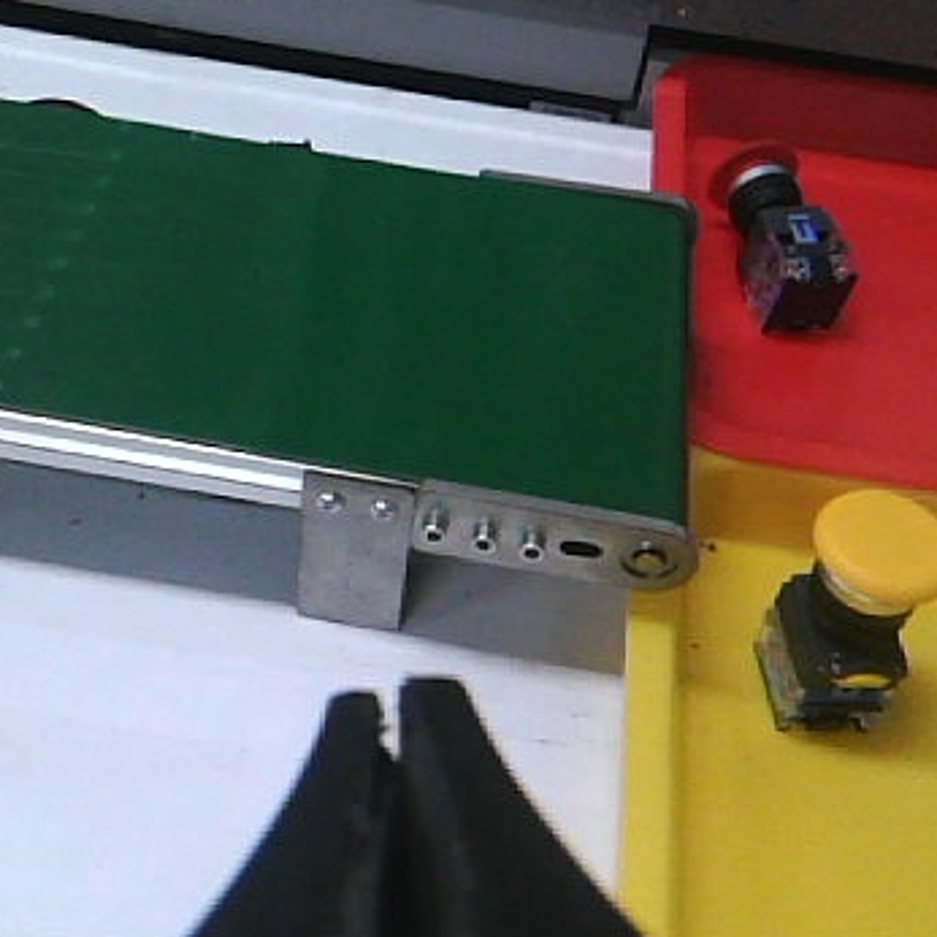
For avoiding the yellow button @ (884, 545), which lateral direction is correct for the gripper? left
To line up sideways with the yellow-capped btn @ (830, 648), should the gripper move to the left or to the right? right
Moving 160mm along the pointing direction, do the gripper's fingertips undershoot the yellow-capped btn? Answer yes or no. yes
